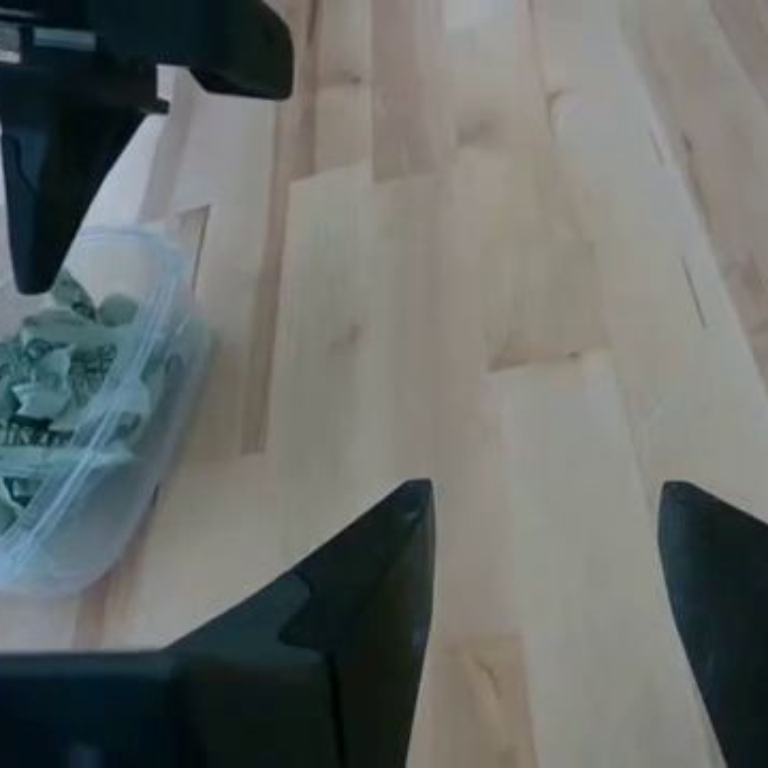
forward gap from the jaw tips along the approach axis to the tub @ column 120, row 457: 0.115 metres.
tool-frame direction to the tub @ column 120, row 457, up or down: Down.
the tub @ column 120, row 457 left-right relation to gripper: Left.
